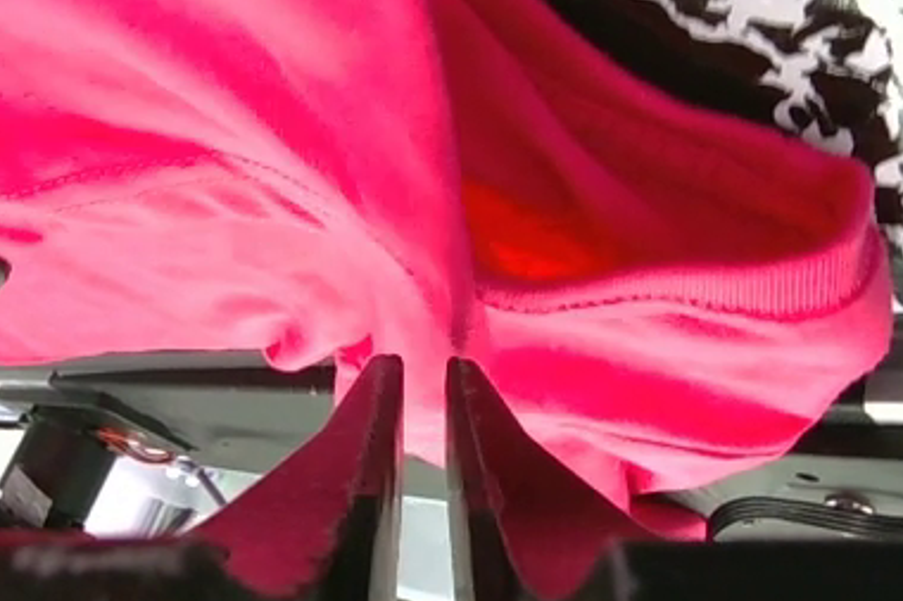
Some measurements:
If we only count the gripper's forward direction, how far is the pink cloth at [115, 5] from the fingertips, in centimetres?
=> 4.2
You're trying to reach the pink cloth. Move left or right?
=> left
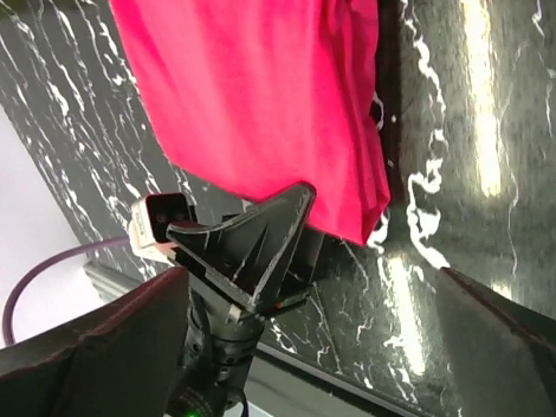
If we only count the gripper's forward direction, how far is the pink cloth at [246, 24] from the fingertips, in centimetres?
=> 15.5
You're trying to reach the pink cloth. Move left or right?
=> left
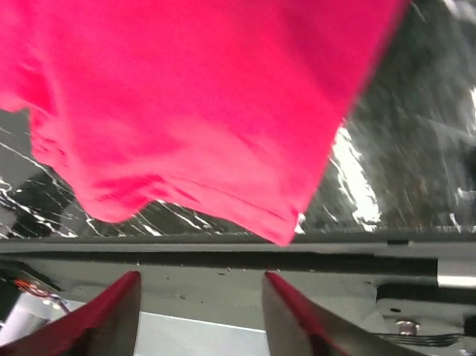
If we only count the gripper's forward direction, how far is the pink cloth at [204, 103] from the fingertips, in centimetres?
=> 4.4
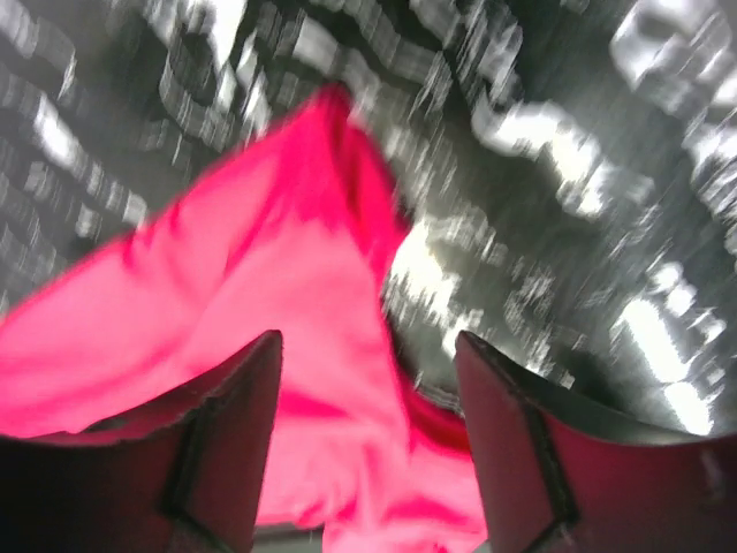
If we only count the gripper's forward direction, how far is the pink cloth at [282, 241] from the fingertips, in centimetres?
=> 8.3
